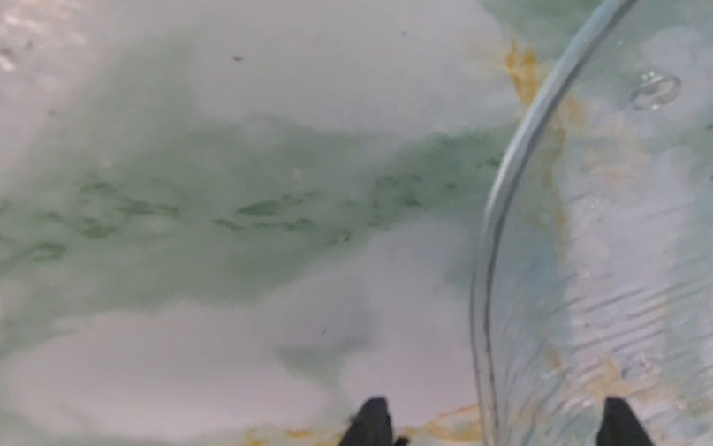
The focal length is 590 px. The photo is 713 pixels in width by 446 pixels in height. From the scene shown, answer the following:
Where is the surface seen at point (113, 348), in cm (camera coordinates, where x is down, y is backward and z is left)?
(1.6, -10.8, 3.5)

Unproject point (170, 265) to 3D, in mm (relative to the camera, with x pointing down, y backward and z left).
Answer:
(5, -101, 26)

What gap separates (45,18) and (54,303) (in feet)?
0.134

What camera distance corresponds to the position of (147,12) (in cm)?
7.9

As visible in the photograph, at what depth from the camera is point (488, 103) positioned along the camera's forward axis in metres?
0.091

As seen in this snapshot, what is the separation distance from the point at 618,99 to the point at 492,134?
0.076 feet

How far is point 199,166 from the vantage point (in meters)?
0.092

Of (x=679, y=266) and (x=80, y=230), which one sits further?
(x=679, y=266)

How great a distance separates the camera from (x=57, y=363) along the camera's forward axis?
0.354 feet

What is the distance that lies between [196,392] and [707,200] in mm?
100

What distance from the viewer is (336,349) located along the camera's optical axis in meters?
0.116

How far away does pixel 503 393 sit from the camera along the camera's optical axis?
0.427 ft

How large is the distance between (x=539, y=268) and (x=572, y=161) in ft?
0.073

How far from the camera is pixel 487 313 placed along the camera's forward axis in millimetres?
117

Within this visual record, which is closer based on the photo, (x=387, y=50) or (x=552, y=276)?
(x=387, y=50)

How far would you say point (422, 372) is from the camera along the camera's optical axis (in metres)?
0.123

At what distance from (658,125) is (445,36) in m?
0.045

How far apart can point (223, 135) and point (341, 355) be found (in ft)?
0.152

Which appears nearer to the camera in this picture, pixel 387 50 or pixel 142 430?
pixel 387 50

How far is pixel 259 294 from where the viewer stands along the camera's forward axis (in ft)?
0.348

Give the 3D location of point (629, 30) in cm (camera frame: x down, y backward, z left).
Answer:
(-2.9, -8.7, -4.4)
